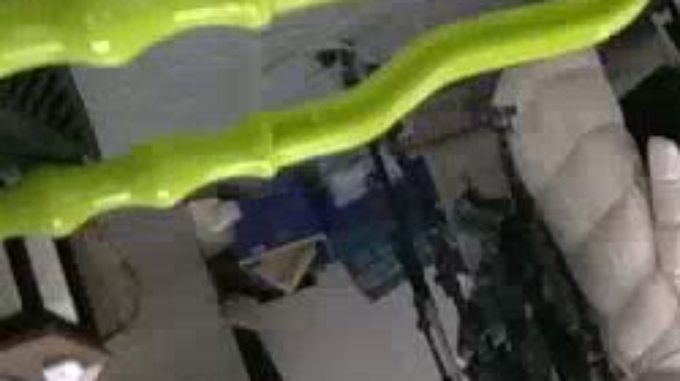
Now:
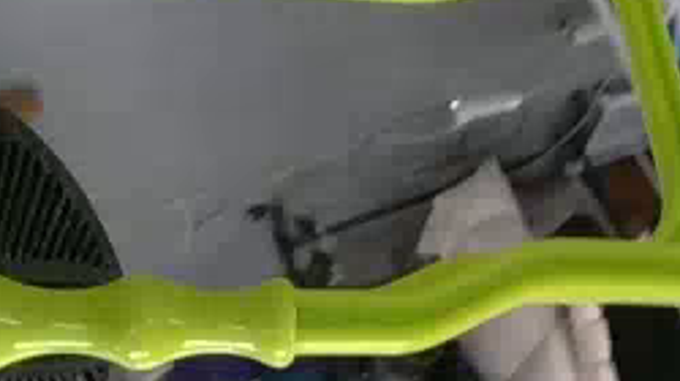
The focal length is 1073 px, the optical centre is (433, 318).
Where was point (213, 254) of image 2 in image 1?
[282, 101]
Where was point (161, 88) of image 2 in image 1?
out of view
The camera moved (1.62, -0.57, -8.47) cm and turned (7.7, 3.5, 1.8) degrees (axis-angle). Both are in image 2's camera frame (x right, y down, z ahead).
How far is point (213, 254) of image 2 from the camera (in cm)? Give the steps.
Same point in image 1: (282, 101)
Lens distortion: small
Corrected for the turn = (282, 101) rotated by (-7.7, -3.5, -1.8) degrees = (213, 252)
Disparity in y = 252 − 254 = -2 px, too small to triangulate
Depth by eye ≈ 370.5 cm
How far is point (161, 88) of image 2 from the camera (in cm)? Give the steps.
Same point in image 1: out of view, so can't triangulate
Depth by eye ≈ 266.4 cm
